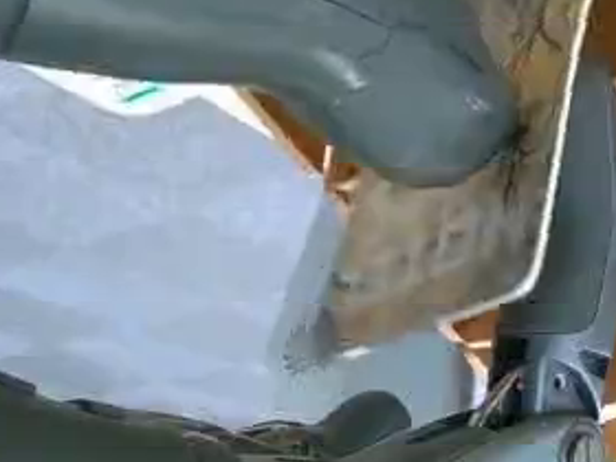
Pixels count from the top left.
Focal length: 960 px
Looking through the camera, the spot at <194, 249> is about 2.5 m away.
From the lens, the spot at <89, 214> is about 2.3 m away.
The distance between the camera and the spot at <287, 196> comes out to 2.1 m.
The image puts the spot at <236, 218> at a depth of 2.3 m.
